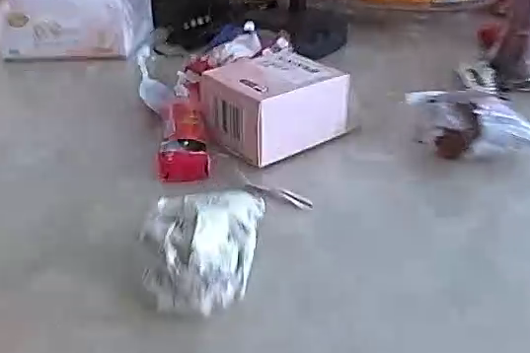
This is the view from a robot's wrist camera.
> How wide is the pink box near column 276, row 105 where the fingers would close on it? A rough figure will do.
Maybe 4 in.
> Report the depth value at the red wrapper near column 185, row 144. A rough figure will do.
Depth: 14 in.
